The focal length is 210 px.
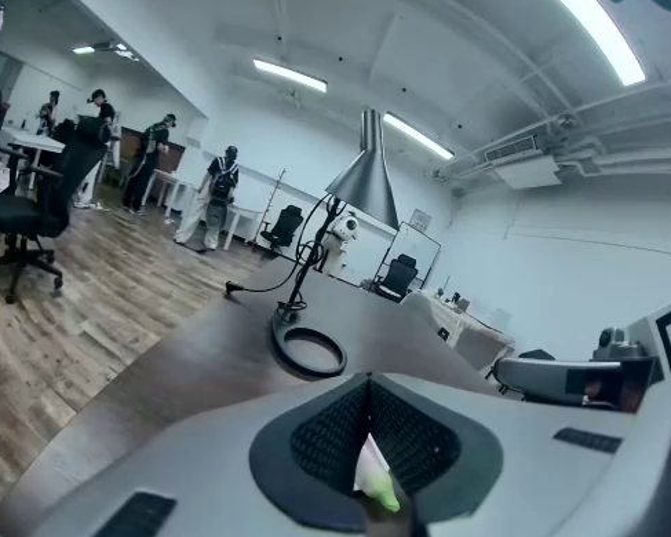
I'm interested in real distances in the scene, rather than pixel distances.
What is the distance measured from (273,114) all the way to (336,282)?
4469mm

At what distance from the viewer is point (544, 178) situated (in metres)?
1.946

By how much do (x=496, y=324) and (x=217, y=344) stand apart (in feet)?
8.857

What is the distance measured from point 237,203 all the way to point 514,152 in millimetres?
4689

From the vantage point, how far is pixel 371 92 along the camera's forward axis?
282.3 cm

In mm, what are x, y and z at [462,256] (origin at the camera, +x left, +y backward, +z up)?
(-2424, -3554, 238)

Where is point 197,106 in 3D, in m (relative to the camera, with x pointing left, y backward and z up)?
(2.784, -3.182, 3.135)

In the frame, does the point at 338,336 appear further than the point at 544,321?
No

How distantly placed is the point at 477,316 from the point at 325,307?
2336 millimetres

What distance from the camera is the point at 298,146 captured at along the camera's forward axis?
3.944 meters

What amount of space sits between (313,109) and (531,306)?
5153 mm

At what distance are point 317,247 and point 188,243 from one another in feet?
10.653

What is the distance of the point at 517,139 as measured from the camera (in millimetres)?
1870

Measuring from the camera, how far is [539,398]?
99mm

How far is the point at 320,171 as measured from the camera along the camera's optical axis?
405.9 cm

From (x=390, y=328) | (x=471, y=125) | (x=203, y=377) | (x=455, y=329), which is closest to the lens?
(x=203, y=377)

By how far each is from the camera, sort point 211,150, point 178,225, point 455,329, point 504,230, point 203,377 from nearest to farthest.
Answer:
point 203,377 < point 455,329 < point 504,230 < point 178,225 < point 211,150

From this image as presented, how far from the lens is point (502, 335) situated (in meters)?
1.856

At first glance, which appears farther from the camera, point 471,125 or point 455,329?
point 471,125

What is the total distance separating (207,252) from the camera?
285.6cm

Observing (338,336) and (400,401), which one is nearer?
(400,401)

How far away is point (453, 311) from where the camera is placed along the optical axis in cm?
196.3

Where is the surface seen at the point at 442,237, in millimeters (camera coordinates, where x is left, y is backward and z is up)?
(-2487, -4429, 743)
